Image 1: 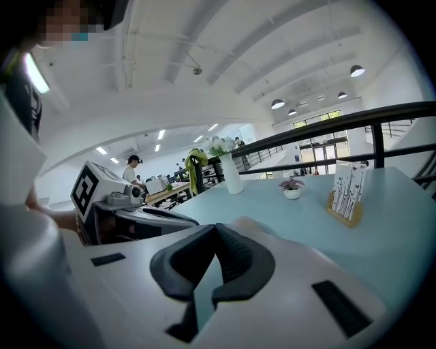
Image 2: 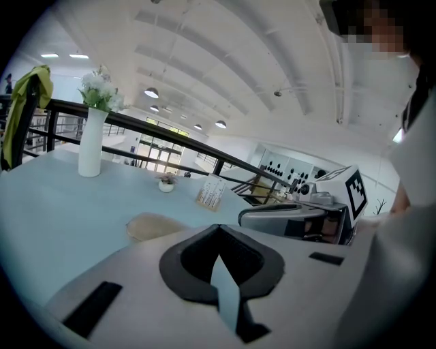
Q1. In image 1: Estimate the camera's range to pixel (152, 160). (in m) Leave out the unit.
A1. 4.51

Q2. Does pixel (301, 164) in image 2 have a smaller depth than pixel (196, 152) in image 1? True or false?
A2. false

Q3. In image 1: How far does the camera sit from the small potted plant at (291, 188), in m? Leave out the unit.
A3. 0.32

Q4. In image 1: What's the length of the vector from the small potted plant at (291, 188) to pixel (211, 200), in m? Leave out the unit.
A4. 0.43

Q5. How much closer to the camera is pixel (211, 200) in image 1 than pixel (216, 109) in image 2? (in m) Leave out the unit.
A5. 3.99

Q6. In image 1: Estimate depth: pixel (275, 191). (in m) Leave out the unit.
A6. 0.43

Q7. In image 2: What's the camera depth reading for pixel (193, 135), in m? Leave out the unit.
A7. 6.03

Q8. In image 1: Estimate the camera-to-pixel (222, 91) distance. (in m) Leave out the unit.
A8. 3.34

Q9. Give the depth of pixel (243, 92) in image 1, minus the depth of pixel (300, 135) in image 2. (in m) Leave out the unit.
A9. 0.61

